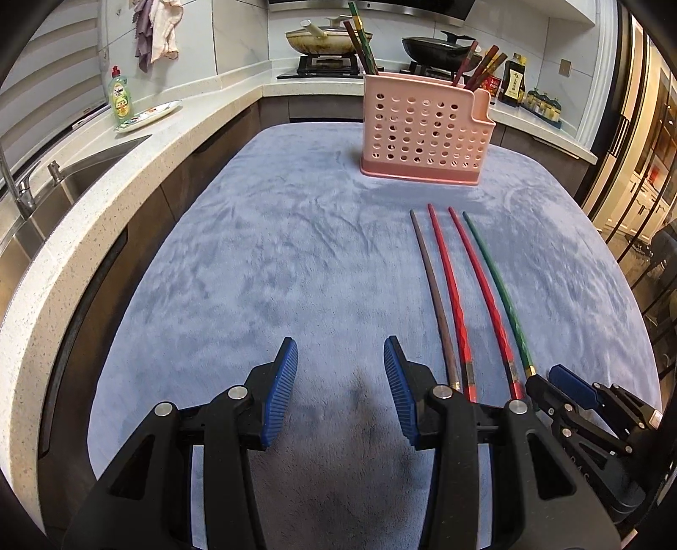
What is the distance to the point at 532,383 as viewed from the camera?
0.143 meters

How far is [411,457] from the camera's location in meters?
0.134

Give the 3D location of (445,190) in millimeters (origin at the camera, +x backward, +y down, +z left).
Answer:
(-326, -116, -146)

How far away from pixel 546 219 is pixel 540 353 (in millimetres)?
244

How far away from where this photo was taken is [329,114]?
67.9 cm

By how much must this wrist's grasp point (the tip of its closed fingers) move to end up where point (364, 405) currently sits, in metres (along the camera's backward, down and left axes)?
(-0.028, 0.053, -0.017)

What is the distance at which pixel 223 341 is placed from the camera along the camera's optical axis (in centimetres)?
18.5

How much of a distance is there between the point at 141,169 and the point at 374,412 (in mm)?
376

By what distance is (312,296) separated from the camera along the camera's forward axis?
0.214m

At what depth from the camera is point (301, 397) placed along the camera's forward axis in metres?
0.161

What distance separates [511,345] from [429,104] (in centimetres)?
27.9

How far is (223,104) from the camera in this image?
1.432 feet

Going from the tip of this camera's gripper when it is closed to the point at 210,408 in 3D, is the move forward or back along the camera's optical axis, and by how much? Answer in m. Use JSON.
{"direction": "back", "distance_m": 0.063}

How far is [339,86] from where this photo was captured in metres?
0.598

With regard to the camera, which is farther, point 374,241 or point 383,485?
point 374,241

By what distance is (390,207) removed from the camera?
0.294 metres

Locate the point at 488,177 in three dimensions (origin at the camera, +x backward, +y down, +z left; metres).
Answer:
(-0.365, -0.163, -0.252)

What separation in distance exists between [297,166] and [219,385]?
316 millimetres

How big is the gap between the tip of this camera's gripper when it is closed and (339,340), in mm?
61

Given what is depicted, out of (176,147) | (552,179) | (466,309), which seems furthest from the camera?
(552,179)

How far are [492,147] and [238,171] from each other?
537 millimetres

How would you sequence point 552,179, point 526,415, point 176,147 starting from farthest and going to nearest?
point 552,179 → point 176,147 → point 526,415

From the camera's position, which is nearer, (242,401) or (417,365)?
(242,401)

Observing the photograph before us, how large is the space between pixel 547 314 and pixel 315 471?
9.79 inches

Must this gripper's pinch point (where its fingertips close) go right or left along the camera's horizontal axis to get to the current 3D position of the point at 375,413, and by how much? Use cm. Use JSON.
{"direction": "right", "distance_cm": 2.4}

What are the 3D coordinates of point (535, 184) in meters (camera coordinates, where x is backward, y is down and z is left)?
(-0.375, -0.174, -0.379)

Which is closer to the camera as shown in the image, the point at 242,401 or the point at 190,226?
the point at 242,401
